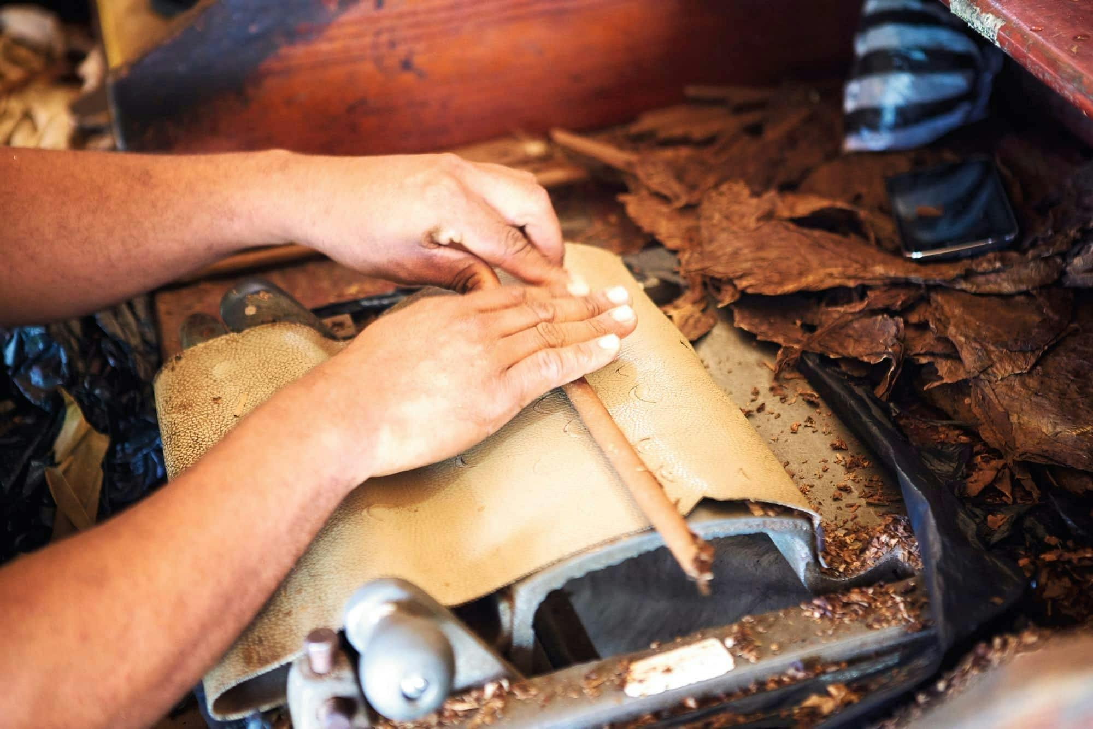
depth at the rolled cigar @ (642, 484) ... 26.0 inches
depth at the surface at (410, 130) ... 46.0 inches
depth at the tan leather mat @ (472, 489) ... 27.7 inches
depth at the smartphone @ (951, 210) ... 36.5 inches
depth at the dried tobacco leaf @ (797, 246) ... 35.3 inches
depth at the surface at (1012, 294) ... 32.7 inches
